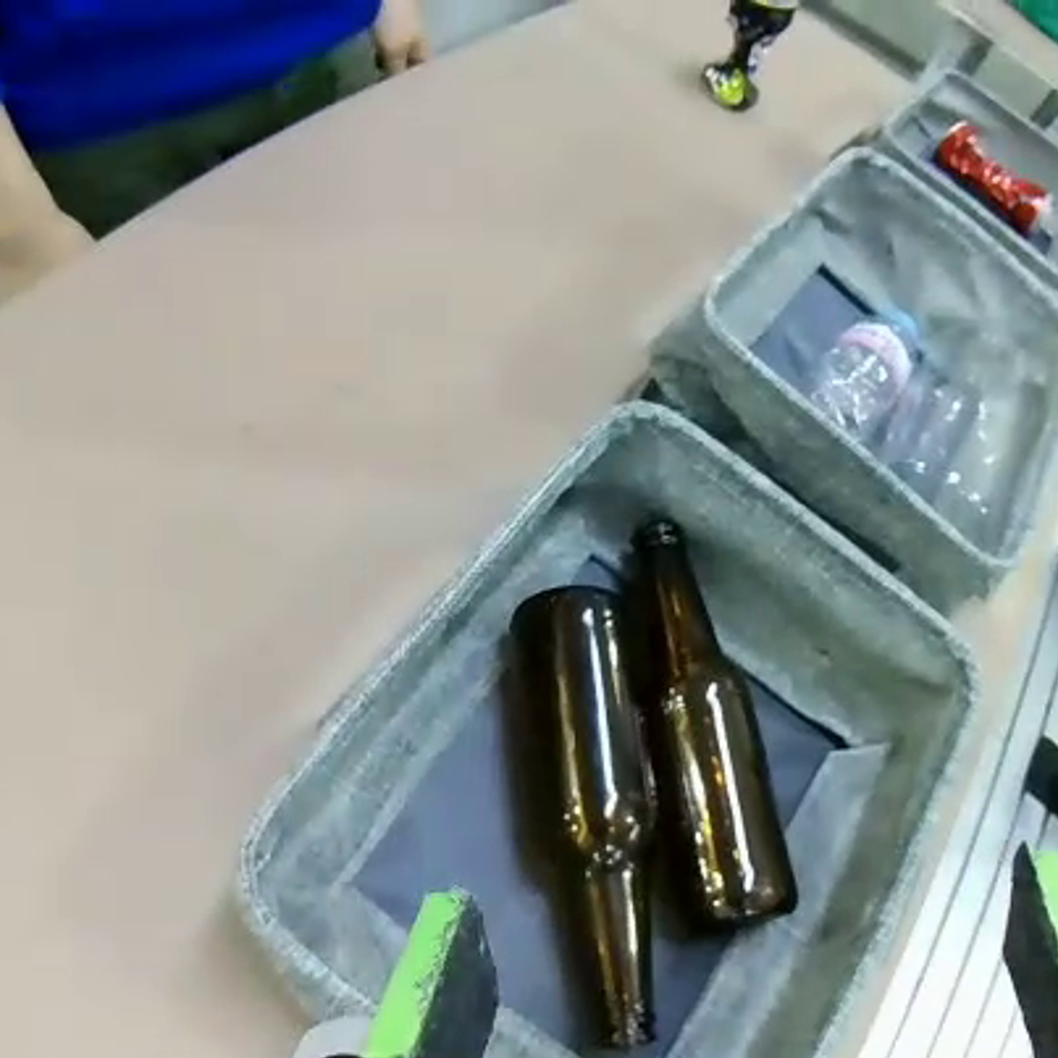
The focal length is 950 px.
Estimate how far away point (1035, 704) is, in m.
0.744
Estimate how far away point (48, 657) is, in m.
0.382
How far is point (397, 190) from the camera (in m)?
0.573
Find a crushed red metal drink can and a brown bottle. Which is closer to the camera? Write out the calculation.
Crushed red metal drink can: pixel (1017, 198), depth ~ 77.5 cm
Brown bottle: pixel (720, 825), depth ~ 39.0 cm
Comparison: 39.0 < 77.5
Closer: brown bottle
